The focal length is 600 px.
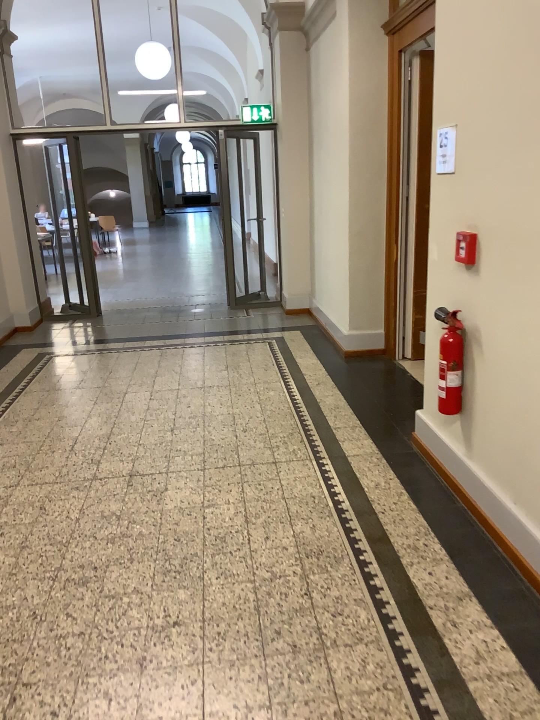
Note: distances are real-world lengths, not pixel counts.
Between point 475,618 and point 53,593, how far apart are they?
159cm

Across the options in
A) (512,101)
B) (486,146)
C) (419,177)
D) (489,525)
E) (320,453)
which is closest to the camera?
(512,101)

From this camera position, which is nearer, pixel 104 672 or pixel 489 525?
pixel 104 672

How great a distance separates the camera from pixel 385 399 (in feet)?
13.8

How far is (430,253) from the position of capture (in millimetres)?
3121

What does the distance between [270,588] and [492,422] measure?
1.17 metres

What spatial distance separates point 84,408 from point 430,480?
2500 millimetres

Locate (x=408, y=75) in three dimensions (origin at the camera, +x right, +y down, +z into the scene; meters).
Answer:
(1.07, -2.12, 4.60)

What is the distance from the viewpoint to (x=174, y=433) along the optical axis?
3826mm

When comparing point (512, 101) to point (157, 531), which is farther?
point (157, 531)

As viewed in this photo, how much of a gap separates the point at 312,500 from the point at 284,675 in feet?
3.60

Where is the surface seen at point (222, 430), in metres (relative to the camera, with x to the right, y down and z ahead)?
(-0.30, 0.50, 3.85)

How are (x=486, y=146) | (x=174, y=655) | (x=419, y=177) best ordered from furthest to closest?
(x=419, y=177) > (x=486, y=146) > (x=174, y=655)

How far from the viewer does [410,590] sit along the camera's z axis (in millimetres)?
2262

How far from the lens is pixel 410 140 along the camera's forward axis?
15.2 ft

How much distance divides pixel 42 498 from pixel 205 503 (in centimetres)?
86

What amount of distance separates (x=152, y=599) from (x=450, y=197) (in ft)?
7.22

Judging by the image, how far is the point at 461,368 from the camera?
2814 millimetres

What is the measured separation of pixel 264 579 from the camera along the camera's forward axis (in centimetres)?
239

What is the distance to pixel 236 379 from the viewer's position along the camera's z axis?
478 cm

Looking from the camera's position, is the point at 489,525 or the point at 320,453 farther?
the point at 320,453

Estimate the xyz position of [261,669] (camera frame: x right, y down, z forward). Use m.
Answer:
(-0.02, 1.03, 1.93)

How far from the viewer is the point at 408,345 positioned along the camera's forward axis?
15.6ft
